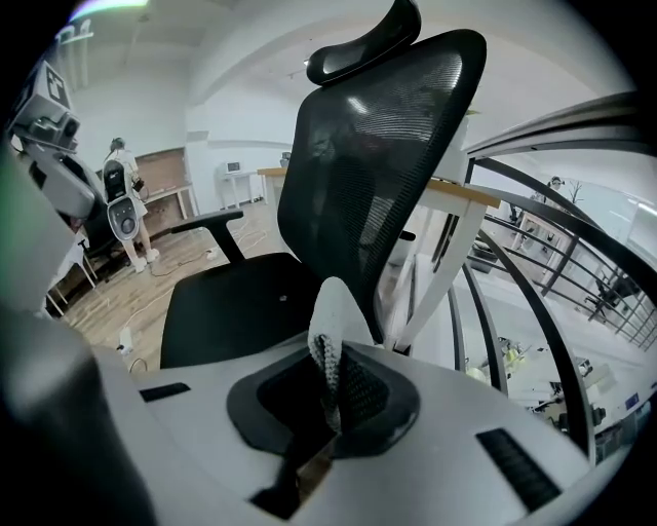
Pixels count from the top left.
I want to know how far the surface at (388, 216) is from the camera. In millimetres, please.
Close to 195 millimetres.
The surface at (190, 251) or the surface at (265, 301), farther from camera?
The surface at (190, 251) sits farther back.
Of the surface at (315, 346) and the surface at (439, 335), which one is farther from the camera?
The surface at (439, 335), by depth.
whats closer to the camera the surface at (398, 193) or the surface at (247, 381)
The surface at (247, 381) is in front.
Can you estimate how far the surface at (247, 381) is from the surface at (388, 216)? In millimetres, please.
Just about 217 millimetres.
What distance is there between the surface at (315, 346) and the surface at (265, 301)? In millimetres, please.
My estimate is 347 millimetres.
